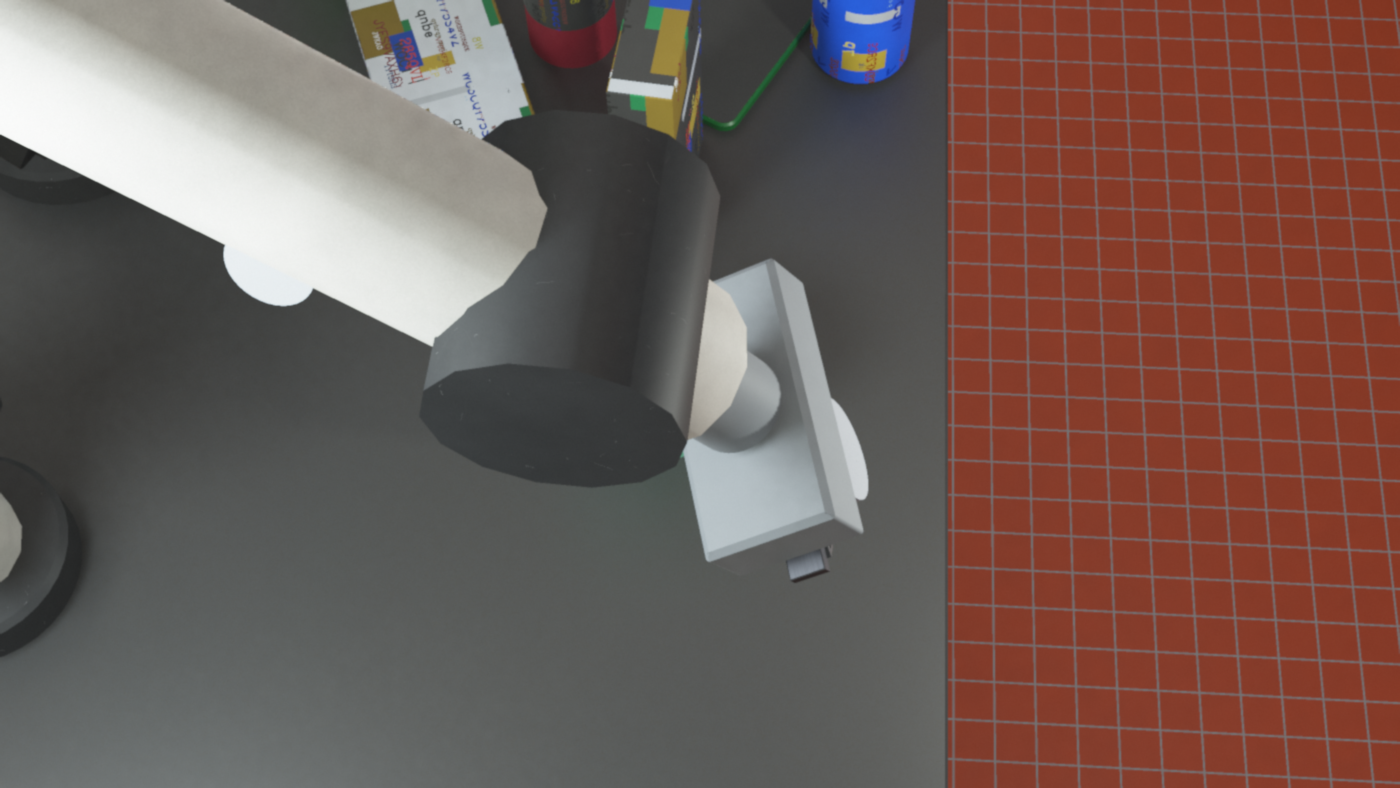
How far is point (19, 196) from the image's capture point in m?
1.246

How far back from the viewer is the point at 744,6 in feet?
4.292

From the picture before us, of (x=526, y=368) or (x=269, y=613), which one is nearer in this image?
(x=526, y=368)

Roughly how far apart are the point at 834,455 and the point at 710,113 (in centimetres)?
52.5

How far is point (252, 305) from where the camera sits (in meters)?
1.214

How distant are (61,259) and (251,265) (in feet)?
1.214

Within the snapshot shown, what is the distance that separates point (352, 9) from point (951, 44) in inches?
50.04

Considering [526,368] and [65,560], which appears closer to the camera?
[526,368]

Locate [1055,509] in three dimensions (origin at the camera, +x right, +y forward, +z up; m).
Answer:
(0.390, 2.111, -0.127)

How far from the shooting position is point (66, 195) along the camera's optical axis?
1.237 meters

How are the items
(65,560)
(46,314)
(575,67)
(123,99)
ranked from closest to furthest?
(123,99) → (65,560) → (46,314) → (575,67)

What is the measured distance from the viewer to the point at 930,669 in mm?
1097

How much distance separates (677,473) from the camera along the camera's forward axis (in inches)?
45.52

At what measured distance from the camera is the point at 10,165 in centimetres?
122.3

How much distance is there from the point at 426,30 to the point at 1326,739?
1.250m

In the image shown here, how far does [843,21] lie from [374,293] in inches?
26.05

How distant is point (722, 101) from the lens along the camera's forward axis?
4.173 ft

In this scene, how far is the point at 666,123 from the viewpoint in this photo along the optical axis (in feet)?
3.604

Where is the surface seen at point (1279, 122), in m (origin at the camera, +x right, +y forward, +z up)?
(0.706, 2.345, 0.331)

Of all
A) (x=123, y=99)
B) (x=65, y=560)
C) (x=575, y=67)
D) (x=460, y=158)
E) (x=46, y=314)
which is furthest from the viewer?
(x=575, y=67)

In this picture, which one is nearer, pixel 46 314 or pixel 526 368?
pixel 526 368

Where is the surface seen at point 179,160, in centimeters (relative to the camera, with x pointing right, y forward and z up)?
(-16.2, 59.8, 7.3)

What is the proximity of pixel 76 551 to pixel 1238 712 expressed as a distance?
129.8cm
